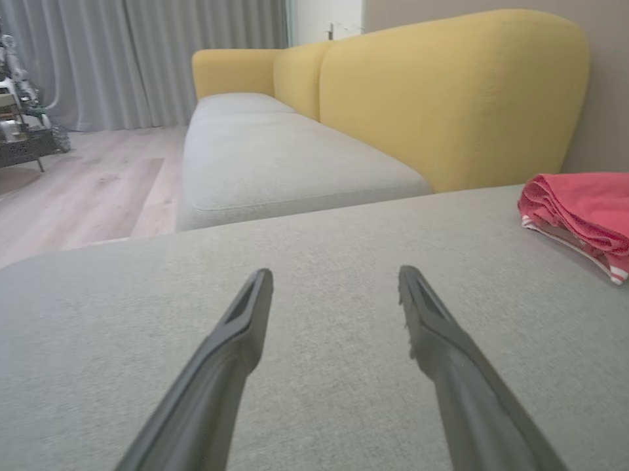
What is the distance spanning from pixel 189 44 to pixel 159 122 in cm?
81.8

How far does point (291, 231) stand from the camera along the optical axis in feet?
1.337

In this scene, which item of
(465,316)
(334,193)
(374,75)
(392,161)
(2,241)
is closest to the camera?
(465,316)

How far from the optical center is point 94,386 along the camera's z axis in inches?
9.00

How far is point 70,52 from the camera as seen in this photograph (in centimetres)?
281.3

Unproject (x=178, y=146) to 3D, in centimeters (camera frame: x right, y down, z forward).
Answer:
(-101.6, -67.2, 241.5)

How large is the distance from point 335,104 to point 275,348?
1251mm

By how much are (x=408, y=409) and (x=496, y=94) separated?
619 mm

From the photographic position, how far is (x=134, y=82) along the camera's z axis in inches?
119.74

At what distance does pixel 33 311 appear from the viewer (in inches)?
12.04

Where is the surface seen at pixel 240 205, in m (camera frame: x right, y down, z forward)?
(-0.139, -0.057, 0.606)

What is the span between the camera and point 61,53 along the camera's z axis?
9.250 ft

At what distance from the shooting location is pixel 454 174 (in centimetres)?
69.3

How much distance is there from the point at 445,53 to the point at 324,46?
3.233 ft

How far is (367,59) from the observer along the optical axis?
1007mm

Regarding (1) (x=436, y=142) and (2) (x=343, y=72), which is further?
(2) (x=343, y=72)

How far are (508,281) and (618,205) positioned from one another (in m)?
0.162

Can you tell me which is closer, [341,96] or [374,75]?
[374,75]

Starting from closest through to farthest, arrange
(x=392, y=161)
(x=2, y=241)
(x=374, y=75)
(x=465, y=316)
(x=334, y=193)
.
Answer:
1. (x=465, y=316)
2. (x=334, y=193)
3. (x=392, y=161)
4. (x=374, y=75)
5. (x=2, y=241)

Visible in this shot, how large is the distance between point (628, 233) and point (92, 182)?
83.78 inches

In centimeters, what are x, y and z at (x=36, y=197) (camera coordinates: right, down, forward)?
(-137.4, -19.0, 159.7)

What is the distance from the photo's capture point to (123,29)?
111.66 inches

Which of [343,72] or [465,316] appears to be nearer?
[465,316]
